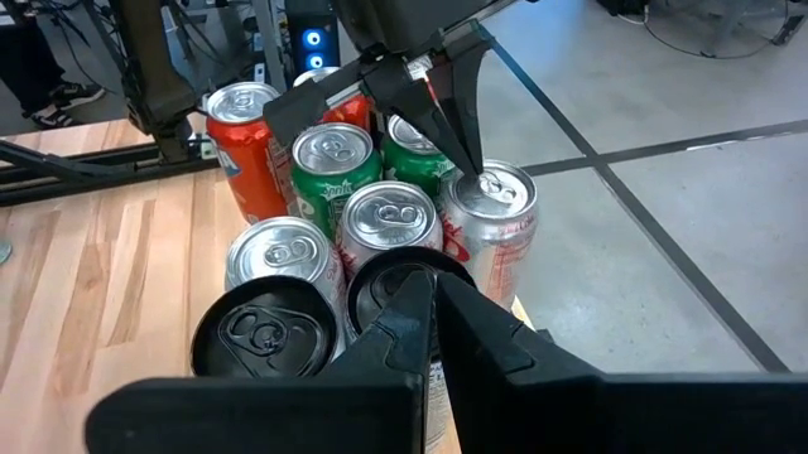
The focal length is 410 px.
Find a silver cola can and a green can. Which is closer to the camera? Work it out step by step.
Silver cola can: at (388, 221), depth ≈ 23.9 cm
Green can: at (337, 162), depth ≈ 27.2 cm
Comparison: 23.9 < 27.2
Closer: silver cola can
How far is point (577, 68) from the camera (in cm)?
259.0
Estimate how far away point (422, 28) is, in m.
0.172
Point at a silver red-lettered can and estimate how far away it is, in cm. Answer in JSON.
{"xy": [486, 203], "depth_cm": 25.3}
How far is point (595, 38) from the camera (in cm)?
289.2
